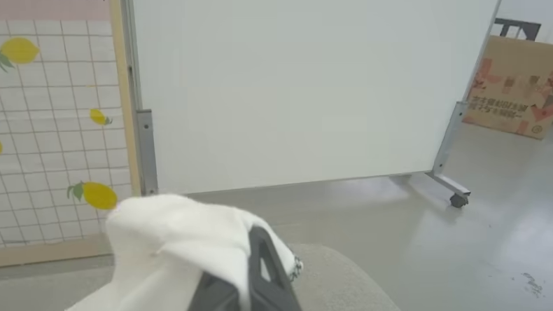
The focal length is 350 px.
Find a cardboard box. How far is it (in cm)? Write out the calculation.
Location: (526, 85)
Edge pixels: (513, 133), (535, 42)
Size in pixels = sqrt((535 - 513)**2 + (133 - 42)**2) = 94 px
Physical size ~ 50.9 cm
Depth = focal length * physical size / size in pixels = 350 * 50.9 / 94 = 189.5 cm
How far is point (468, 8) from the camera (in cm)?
104.6
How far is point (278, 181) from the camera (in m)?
1.218
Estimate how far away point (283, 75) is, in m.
1.017
